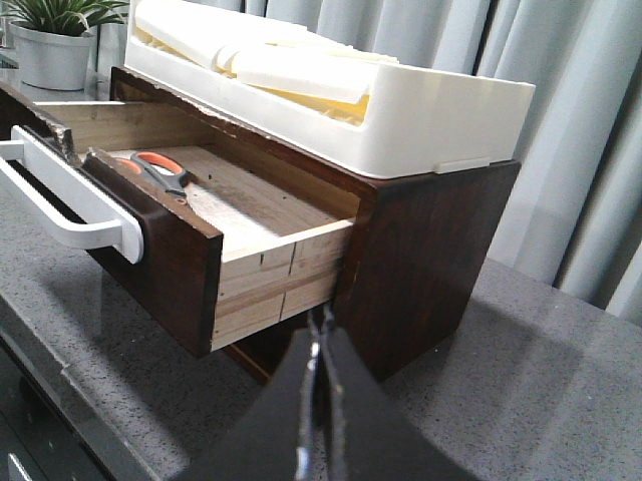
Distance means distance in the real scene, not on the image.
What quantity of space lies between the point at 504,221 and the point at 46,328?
0.656 m

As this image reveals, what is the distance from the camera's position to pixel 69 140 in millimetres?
344

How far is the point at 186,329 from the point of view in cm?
27.9

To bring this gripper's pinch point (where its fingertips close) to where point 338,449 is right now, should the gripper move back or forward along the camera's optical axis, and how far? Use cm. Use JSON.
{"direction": "back", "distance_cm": 4.4}

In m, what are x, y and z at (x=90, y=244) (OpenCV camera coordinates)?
(-0.135, 0.008, 0.286)

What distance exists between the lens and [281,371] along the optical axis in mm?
91

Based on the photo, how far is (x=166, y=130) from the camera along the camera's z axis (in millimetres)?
539

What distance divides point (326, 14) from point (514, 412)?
76.2cm

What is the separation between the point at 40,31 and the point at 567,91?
1.042 m

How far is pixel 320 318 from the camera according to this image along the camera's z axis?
1.206 feet

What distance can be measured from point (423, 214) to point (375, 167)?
7.7cm

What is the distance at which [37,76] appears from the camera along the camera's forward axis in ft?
3.531

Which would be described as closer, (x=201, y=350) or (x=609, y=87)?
(x=201, y=350)

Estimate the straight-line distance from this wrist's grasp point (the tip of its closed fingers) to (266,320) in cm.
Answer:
20.3

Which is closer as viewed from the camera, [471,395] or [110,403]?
[110,403]

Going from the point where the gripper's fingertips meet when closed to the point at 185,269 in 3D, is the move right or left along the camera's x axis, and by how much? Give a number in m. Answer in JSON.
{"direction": "left", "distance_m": 0.076}

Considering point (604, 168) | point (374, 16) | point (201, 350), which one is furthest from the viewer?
point (374, 16)

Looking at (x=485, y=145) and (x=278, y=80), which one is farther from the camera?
(x=485, y=145)

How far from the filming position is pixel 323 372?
0.097 metres

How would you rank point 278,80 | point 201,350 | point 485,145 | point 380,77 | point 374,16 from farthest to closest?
1. point 374,16
2. point 485,145
3. point 278,80
4. point 380,77
5. point 201,350

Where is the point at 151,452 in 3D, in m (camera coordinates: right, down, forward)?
(-0.122, 0.157, 0.350)

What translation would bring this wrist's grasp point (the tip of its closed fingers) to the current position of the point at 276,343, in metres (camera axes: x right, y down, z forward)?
(-0.043, 0.066, 0.307)

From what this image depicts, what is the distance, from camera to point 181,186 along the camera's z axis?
454 mm

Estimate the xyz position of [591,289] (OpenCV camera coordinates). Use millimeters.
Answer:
(404, 90, 751)

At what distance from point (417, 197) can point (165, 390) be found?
0.840 feet

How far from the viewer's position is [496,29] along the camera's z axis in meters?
0.738

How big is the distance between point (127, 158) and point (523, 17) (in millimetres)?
565
